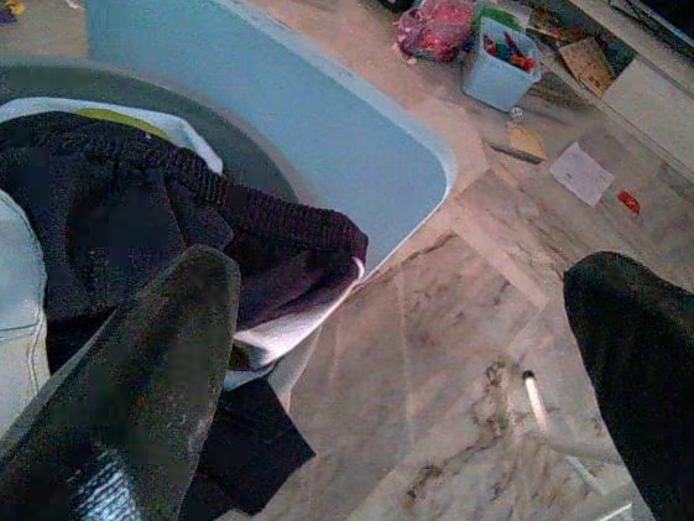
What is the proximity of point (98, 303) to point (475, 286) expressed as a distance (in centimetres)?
111.3

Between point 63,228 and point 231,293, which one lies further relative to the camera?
point 63,228

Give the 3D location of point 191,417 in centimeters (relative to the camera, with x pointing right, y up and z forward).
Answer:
(-2.5, -2.5, 8.2)

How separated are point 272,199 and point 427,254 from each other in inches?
37.85

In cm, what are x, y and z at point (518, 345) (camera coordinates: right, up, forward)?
(40.7, -20.2, 118.0)

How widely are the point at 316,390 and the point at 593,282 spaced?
2.956ft

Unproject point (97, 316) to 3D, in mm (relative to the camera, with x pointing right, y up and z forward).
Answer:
(-102, -23, 211)

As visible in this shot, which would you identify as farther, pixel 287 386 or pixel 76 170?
pixel 287 386

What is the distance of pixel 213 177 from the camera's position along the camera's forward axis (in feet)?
0.919

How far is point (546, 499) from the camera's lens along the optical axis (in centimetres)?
98.6

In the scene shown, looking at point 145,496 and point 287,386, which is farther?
point 287,386

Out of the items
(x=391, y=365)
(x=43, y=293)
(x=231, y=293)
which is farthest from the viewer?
(x=391, y=365)

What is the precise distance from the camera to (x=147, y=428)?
0.222ft

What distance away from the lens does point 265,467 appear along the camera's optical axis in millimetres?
240

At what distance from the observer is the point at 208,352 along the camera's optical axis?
0.088m

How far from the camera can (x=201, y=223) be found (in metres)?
0.249

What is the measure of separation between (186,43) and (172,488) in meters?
0.439

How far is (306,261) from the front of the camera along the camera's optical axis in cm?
28.5

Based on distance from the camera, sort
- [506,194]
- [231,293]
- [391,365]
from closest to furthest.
1. [231,293]
2. [391,365]
3. [506,194]

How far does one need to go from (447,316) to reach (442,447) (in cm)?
29.7

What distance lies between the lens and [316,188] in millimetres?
457

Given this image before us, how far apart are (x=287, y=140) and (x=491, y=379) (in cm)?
84.1

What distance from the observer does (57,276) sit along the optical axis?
0.676 ft
